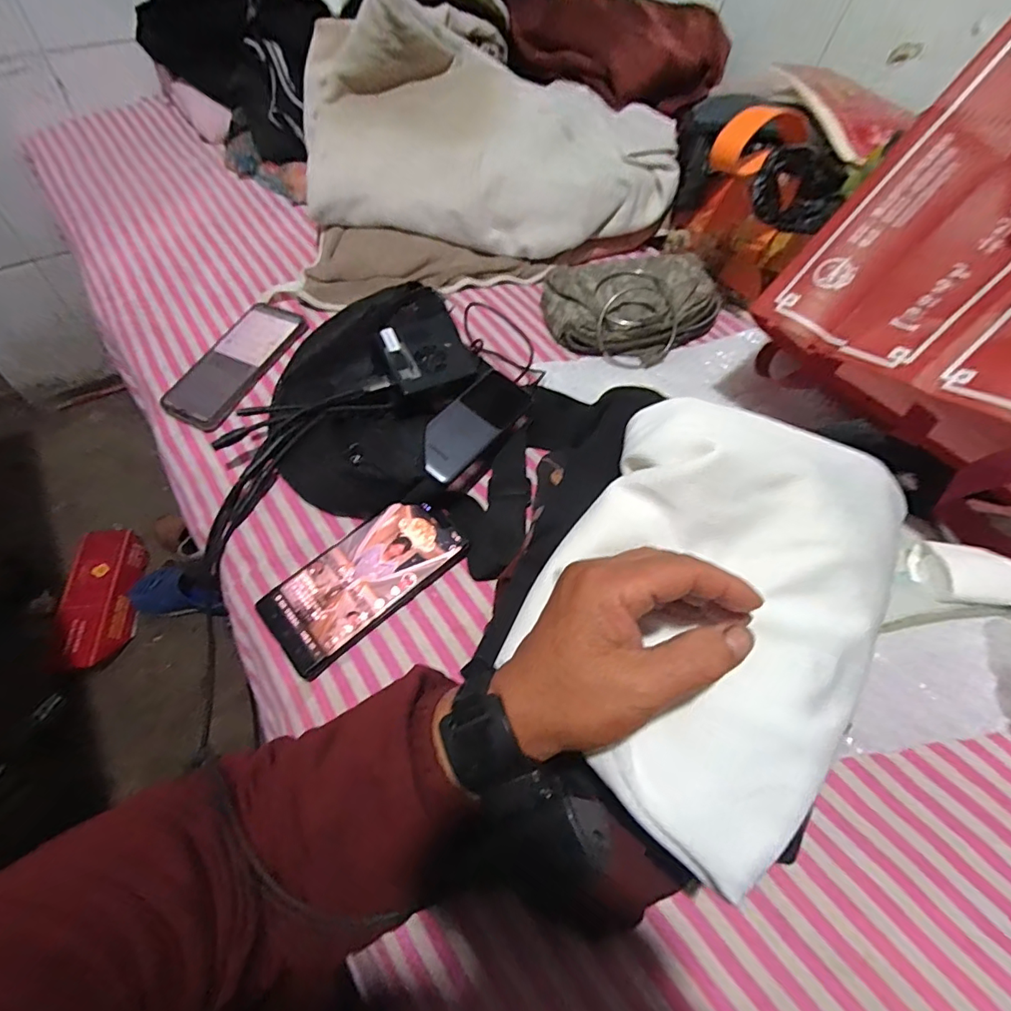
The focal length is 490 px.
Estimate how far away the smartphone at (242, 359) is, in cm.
51.0
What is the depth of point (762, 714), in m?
0.235
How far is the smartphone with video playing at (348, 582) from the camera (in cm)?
39.0
